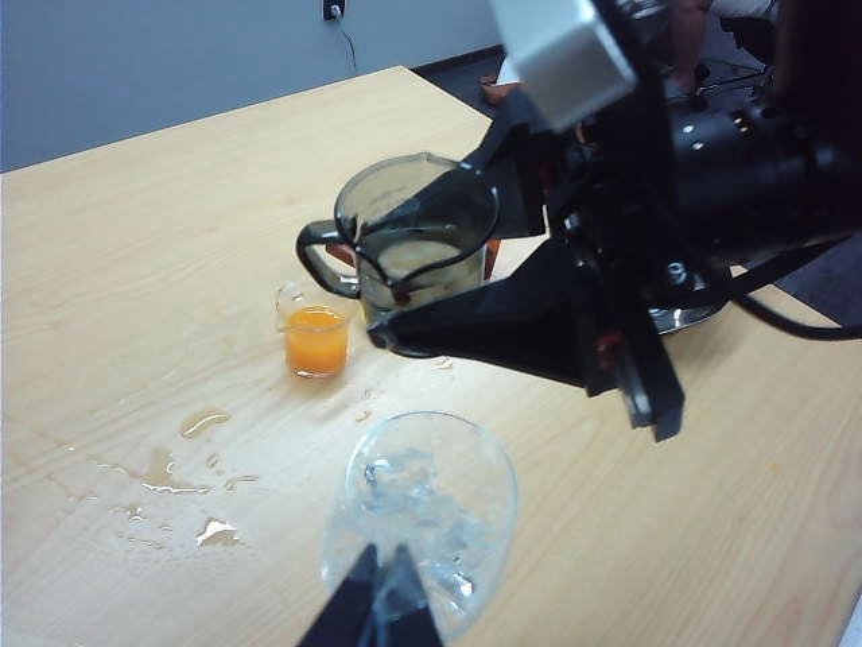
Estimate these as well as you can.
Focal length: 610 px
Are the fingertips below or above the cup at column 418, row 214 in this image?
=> Below
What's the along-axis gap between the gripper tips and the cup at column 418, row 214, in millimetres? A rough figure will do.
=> About 169 millimeters
